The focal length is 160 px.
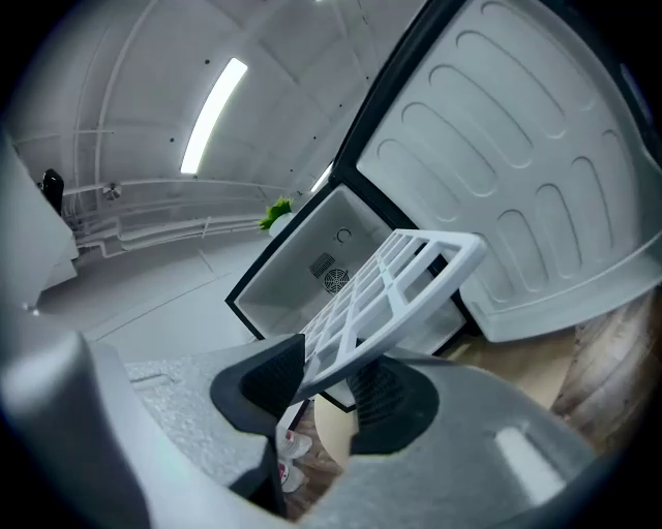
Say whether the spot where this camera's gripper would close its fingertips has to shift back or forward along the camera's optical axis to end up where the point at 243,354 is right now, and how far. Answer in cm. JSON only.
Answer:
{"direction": "back", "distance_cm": 4.0}

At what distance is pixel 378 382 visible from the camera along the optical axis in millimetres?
68

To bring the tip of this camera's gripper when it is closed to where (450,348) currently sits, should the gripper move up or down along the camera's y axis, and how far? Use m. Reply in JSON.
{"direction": "down", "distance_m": 0.157}

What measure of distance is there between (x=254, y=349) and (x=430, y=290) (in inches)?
3.65

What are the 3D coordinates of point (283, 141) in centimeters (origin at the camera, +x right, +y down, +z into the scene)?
(-94.2, -248.7, 268.5)

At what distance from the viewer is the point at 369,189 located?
237mm

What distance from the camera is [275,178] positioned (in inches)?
141.43

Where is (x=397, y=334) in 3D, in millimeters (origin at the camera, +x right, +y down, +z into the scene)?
(32, 34, 66)

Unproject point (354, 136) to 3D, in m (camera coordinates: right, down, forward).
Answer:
(0.032, -0.164, 0.173)

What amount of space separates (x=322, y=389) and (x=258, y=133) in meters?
3.391

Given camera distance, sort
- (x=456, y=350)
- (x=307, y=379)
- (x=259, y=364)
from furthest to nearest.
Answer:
(x=456, y=350) → (x=307, y=379) → (x=259, y=364)

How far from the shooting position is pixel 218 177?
7.992ft

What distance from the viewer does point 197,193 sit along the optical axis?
2021 mm

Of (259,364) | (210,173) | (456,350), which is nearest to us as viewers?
(259,364)

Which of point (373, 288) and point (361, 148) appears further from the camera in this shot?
point (361, 148)

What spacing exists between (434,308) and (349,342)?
51 millimetres

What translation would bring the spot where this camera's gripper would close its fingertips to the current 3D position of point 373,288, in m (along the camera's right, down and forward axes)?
(0.039, -0.033, 0.005)

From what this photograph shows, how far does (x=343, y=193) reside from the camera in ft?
1.012

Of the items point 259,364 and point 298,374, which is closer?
point 259,364

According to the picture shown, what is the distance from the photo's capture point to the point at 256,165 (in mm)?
2830

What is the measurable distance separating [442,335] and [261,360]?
1.278ft

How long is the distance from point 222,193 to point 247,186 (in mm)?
573

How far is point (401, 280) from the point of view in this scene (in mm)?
90

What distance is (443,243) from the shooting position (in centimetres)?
8.0

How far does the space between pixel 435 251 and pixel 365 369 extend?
8.2cm

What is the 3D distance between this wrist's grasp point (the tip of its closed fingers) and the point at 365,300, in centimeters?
4.2

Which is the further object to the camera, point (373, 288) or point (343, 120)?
point (343, 120)
